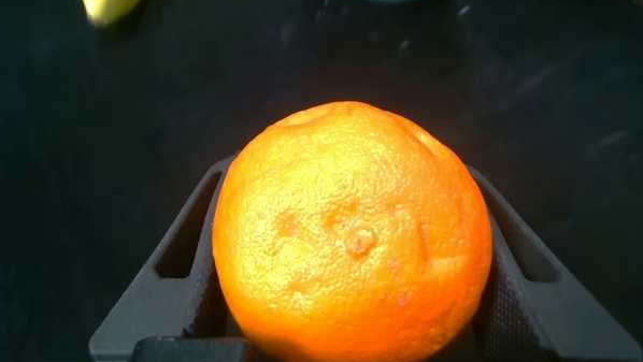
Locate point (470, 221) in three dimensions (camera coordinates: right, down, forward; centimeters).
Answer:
(3.1, 0.9, 7.4)

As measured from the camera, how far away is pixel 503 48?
17.5cm

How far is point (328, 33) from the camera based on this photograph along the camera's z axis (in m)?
0.19

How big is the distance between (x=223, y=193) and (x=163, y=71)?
0.14 meters

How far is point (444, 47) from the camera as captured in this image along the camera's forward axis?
0.18 meters

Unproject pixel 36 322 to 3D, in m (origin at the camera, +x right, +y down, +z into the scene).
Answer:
(-0.130, 0.065, 0.155)

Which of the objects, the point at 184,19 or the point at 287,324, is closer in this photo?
the point at 287,324

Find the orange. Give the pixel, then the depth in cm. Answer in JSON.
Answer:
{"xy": [351, 231], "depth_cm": 6.7}

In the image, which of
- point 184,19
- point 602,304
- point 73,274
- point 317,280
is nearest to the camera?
point 317,280

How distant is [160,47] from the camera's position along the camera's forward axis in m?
0.19

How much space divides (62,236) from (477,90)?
213 mm

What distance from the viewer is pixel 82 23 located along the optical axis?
203 mm

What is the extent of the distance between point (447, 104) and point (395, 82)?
0.03 m

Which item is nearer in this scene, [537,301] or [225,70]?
[537,301]

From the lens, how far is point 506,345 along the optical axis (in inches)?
2.94

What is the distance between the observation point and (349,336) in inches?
2.54

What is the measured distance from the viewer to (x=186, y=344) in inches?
2.39
